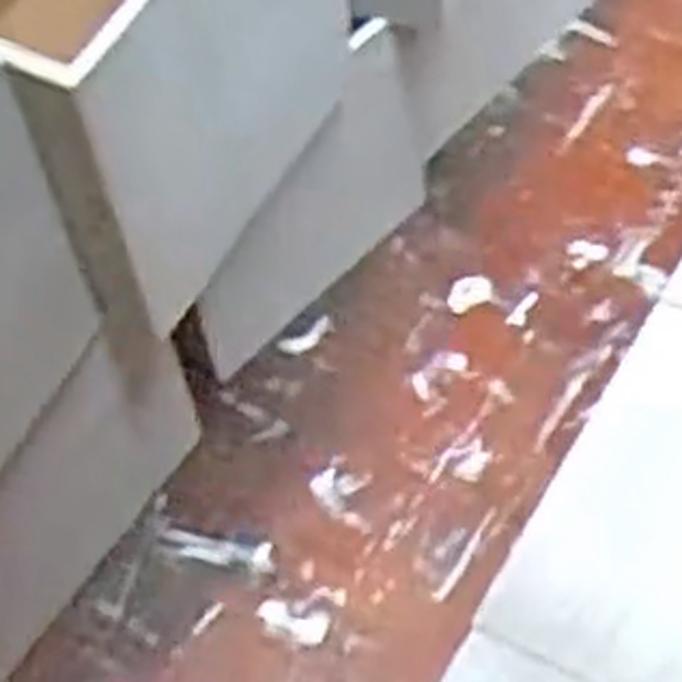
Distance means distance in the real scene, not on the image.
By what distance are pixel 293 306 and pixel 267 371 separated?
0.027m

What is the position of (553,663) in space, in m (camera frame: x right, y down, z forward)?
(0.052, 0.079, 0.370)

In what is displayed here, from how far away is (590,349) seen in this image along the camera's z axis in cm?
54.9

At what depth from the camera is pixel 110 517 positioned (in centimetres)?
52.2

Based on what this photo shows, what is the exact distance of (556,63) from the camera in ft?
2.018

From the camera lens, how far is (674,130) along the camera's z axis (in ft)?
1.976

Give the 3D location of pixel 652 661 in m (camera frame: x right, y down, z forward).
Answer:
(0.077, 0.079, 0.369)

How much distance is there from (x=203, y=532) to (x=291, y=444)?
4.5 cm

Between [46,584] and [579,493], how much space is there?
19.9 cm

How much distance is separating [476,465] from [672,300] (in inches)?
4.87

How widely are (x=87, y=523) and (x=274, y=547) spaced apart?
0.063 meters

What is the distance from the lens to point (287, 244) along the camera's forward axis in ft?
1.751

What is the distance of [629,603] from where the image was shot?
14.86 inches

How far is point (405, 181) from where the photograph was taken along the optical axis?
0.579 meters

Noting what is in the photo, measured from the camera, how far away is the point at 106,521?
1.710 feet

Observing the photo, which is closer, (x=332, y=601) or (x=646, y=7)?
(x=332, y=601)

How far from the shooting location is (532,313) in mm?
558

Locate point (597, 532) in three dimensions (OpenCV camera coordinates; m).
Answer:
(0.066, 0.049, 0.388)

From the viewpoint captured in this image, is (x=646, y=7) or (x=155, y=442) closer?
(x=155, y=442)

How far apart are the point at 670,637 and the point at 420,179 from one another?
0.256 m
